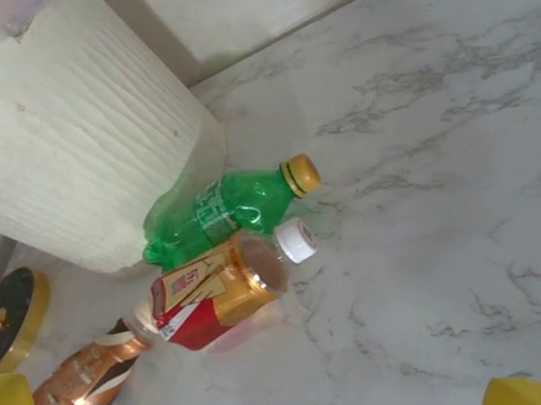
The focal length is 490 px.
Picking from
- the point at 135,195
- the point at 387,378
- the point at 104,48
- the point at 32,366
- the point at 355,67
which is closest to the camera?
the point at 387,378

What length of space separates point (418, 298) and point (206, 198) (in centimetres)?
17.7

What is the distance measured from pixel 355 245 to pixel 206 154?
192 millimetres

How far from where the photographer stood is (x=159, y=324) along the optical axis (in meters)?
0.36

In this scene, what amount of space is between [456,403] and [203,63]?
0.50 meters

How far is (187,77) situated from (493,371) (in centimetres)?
51.5

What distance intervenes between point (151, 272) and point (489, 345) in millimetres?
328

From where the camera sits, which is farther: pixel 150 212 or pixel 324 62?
pixel 324 62

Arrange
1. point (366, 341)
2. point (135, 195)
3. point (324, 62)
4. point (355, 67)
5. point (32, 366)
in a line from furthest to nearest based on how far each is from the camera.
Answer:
point (32, 366) > point (324, 62) > point (355, 67) > point (135, 195) > point (366, 341)

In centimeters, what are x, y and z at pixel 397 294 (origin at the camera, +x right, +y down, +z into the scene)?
(8.2, 6.0, 31.5)

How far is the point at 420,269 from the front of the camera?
1.030ft

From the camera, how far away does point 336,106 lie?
0.45 m

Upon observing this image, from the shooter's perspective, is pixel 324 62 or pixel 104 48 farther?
pixel 324 62

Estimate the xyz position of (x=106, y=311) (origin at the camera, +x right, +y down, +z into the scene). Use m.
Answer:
(-0.172, 0.115, 0.503)

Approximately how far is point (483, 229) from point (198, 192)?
10.34 inches

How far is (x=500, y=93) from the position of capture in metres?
0.35

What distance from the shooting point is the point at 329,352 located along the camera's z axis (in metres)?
0.32

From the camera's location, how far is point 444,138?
0.36 meters

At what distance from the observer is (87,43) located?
0.38 metres

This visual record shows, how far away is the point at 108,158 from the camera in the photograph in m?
0.40

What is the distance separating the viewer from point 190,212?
0.39 metres

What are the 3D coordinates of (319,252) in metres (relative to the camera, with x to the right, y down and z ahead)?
(0.037, 0.038, 0.372)

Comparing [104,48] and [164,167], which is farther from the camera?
[164,167]
